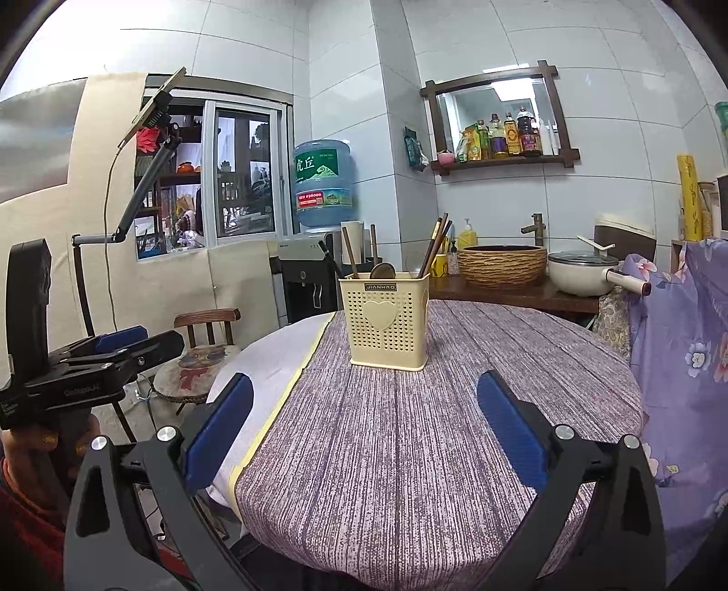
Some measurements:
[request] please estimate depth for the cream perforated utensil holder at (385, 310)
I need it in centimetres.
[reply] approximately 43.9 centimeters
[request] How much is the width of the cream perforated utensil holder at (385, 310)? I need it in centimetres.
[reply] approximately 13.3 centimeters
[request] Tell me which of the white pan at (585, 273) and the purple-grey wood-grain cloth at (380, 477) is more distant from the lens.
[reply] the white pan
